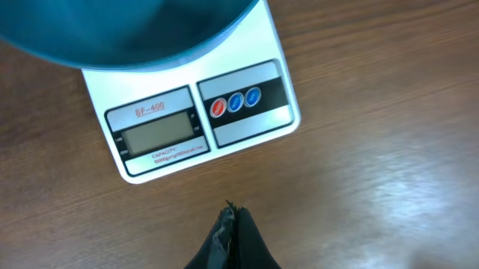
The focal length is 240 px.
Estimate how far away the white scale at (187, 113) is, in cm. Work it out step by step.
Real span ≈ 15.4 cm
Edge pixels: (101, 126), (286, 62)
Span in the image = √((286 − 101)² + (126 − 62)²) = 196 px
Distance = focal length × real span ÷ span in the image = 240 × 15.4 ÷ 196 = 18.9 cm
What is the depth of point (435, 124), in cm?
23.2
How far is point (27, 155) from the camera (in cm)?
19.9
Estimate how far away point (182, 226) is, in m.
0.210
